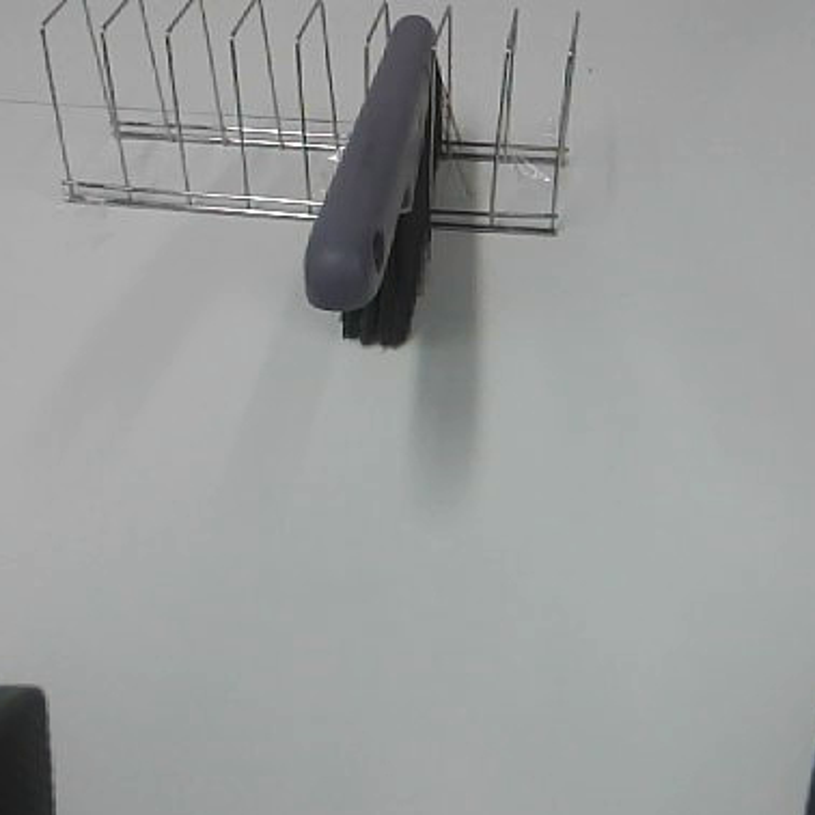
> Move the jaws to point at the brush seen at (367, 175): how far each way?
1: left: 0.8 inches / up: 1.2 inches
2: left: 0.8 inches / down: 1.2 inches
1
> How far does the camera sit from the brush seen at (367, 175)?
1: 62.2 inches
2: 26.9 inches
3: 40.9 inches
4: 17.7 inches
4
